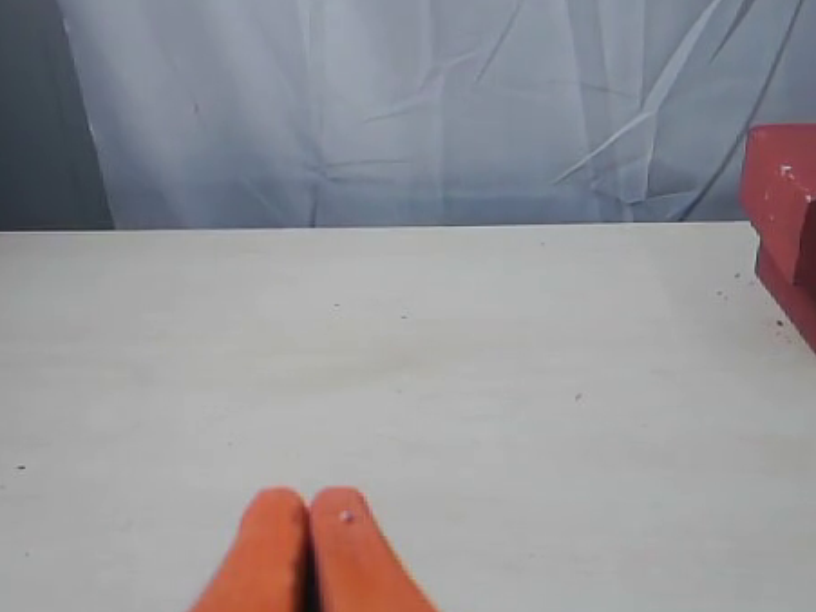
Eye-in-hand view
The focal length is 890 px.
Is the brick at (815, 200) left or right of the gripper, and by how much? Use centimeters. Round it. Count right as positive.
=> 26
How far ahead, along the approach direction, is the brick at (815, 200) from the gripper fingers? Use centimeters. Round it.
=> 34
